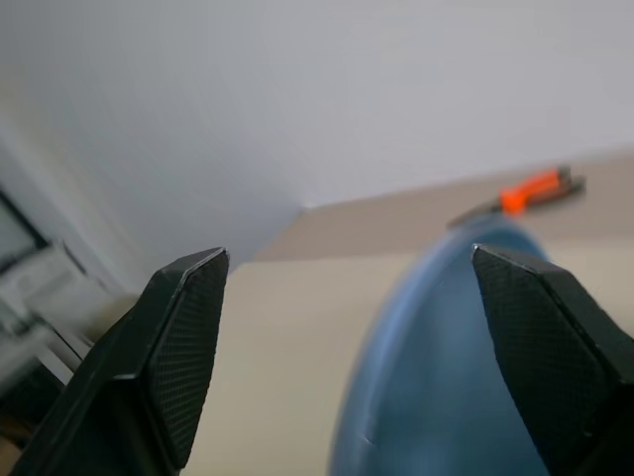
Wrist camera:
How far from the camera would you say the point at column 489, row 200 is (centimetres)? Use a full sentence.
The point at column 489, row 200 has a depth from the camera of 49.8 centimetres.
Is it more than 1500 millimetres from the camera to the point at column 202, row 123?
no
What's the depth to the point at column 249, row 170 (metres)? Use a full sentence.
In this image, the depth of the point at column 249, row 170 is roughly 0.847 metres.
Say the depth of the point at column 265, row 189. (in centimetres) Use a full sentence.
The camera sees the point at column 265, row 189 at a depth of 85.9 centimetres.
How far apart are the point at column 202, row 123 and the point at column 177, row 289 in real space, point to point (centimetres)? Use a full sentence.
The estimated distance from the point at column 177, row 289 to the point at column 202, row 123 is 83.0 centimetres.
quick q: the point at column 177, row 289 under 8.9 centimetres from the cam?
yes
